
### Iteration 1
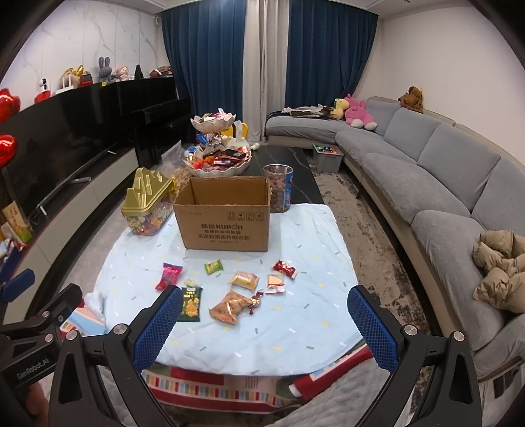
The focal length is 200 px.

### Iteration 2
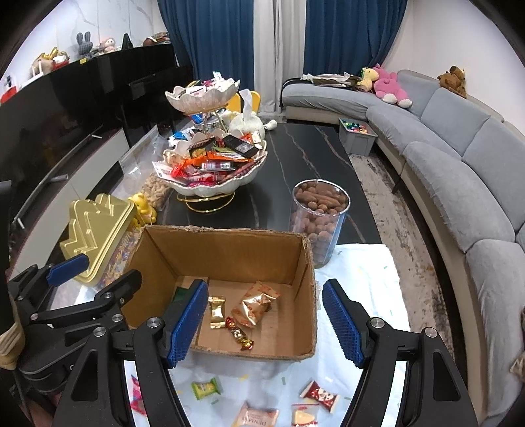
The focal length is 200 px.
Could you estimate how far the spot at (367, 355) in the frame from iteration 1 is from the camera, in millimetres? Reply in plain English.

278mm from the camera.

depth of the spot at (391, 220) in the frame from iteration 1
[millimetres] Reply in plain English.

I'd say 1025mm.

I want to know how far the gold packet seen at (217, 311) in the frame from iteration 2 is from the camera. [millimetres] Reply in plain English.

It's 306mm away.

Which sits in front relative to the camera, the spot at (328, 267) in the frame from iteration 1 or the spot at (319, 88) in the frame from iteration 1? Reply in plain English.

That would be the spot at (328, 267) in the frame from iteration 1.

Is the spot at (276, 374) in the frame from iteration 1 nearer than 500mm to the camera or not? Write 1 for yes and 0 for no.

1

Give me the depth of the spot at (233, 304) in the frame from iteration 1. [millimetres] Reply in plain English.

Close to 377mm.

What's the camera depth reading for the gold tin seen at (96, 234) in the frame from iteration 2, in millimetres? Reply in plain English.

About 283mm from the camera.

